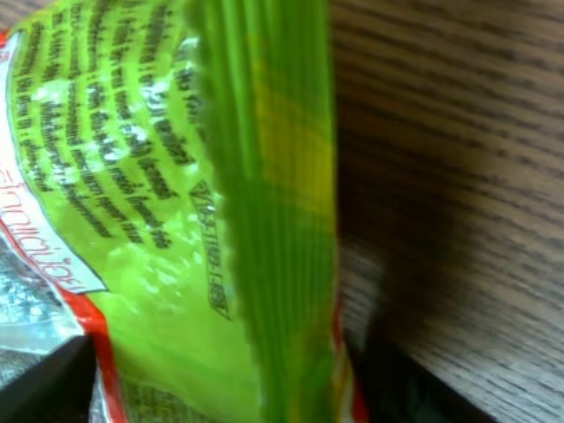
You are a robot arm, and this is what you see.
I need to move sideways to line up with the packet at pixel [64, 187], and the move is 24 millimeters to the left.
